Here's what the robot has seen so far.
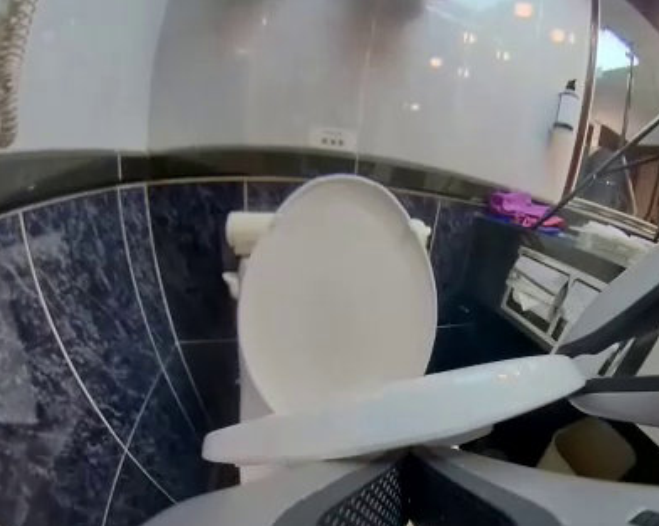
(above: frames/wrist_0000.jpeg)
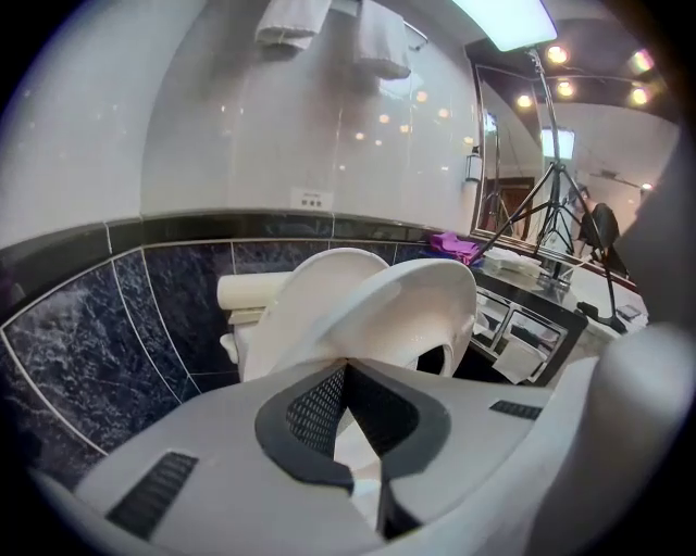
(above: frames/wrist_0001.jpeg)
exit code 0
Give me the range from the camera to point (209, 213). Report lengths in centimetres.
27.6 centimeters
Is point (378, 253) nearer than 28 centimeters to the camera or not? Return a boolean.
false
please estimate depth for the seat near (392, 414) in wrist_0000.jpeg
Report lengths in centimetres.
7.6 centimeters
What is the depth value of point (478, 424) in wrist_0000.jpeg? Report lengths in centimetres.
6.4 centimeters
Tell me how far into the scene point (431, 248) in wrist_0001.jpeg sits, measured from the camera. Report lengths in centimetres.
55.7 centimeters
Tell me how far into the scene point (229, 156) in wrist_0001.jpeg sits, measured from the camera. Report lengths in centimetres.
25.3 centimeters
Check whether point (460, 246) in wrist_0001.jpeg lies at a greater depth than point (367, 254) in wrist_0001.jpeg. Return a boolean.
true
